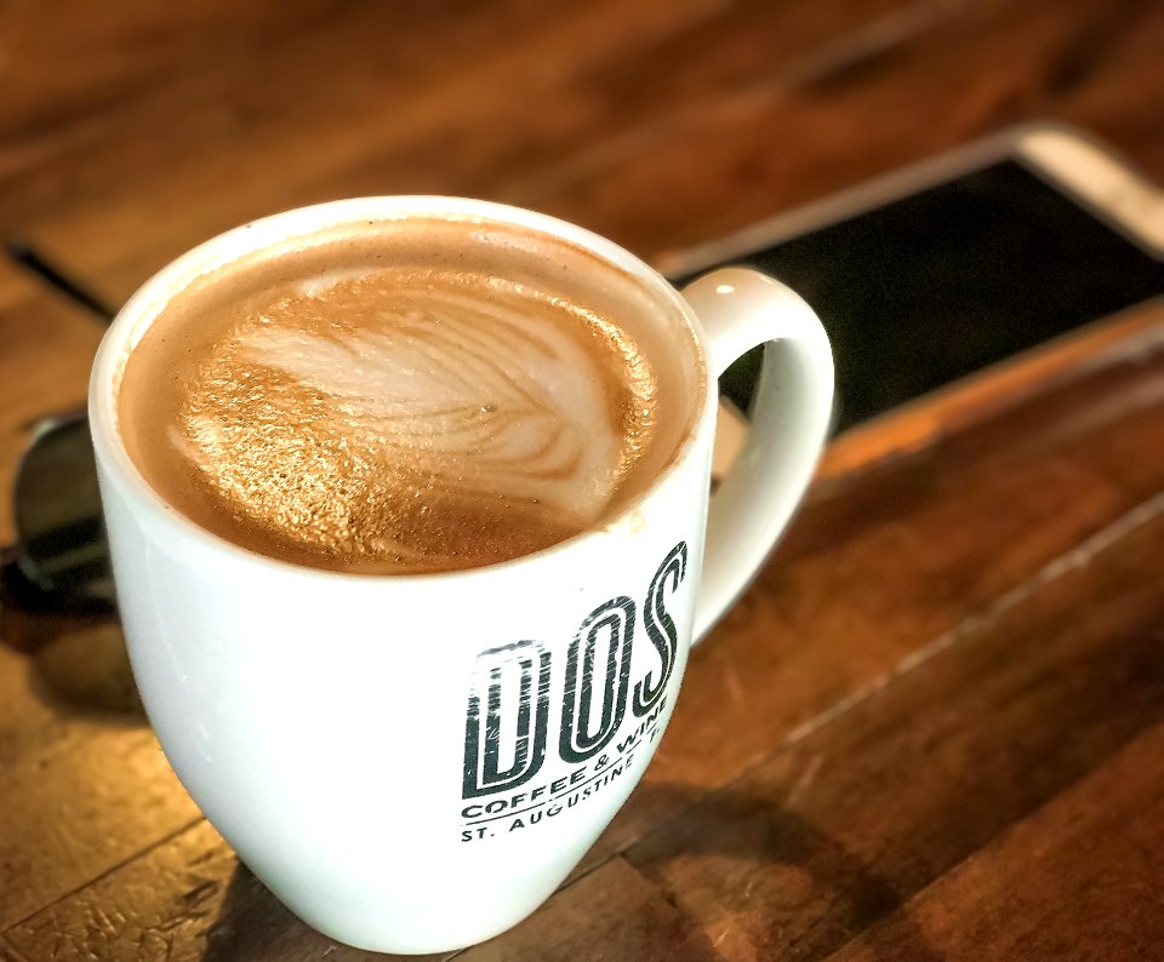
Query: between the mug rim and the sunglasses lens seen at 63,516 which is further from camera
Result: sunglasses lens
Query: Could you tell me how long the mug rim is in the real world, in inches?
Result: 3.7
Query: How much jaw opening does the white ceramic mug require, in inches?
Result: 4.1
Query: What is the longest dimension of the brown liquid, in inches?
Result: 3.5
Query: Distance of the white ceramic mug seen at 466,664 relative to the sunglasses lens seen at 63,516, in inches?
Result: 5.6
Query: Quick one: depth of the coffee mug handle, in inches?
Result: 13.9
